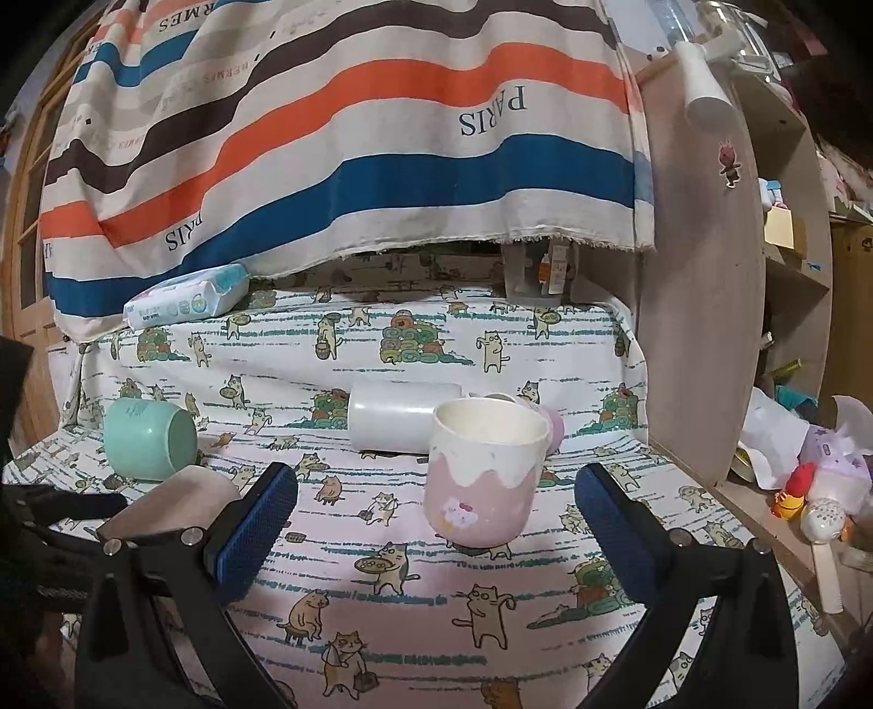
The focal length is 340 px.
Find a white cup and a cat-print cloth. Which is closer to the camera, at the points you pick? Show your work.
White cup: pixel (389, 414), depth ≈ 32.5 cm
Cat-print cloth: pixel (362, 606), depth ≈ 16.5 cm
Comparison: 16.5 < 32.5
Closer: cat-print cloth
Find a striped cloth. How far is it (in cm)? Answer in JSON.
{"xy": [274, 136], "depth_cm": 33.7}
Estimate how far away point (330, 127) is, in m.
0.32
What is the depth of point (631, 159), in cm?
29.9
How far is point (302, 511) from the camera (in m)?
0.26
